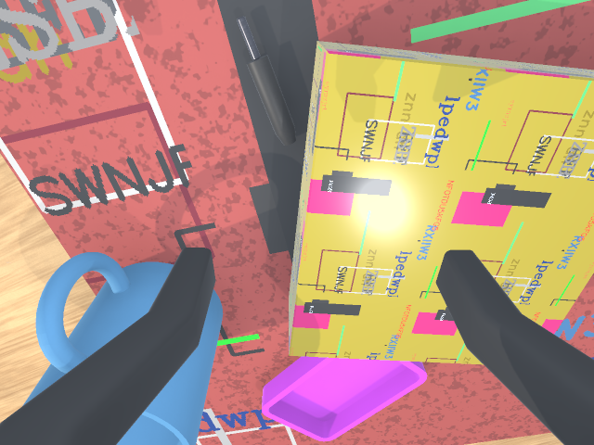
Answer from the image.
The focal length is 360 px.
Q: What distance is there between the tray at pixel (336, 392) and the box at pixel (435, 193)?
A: Approx. 21.0 centimeters.
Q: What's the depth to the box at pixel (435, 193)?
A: Approx. 15.4 centimeters.
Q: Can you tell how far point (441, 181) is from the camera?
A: Approx. 15.2 centimeters.
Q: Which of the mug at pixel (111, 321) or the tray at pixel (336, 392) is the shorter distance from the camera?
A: The mug.
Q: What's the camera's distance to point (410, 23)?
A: Approx. 16.5 centimeters.
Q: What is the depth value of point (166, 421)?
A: Approx. 15.8 centimeters.
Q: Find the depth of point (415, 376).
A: Approx. 27.2 centimeters.
